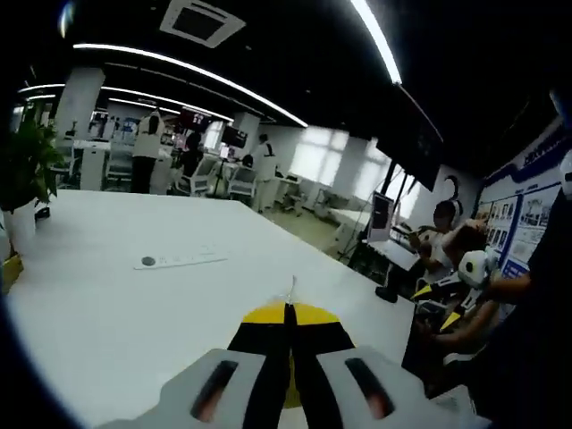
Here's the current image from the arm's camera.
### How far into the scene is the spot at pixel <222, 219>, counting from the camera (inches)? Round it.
around 33 inches

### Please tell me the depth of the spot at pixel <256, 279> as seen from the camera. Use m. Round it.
around 0.50 metres

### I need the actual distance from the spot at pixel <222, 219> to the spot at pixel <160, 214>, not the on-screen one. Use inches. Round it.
around 12 inches

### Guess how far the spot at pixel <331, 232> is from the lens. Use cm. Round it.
around 412 centimetres

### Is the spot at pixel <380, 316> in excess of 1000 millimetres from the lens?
no

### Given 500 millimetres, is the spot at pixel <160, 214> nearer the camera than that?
no

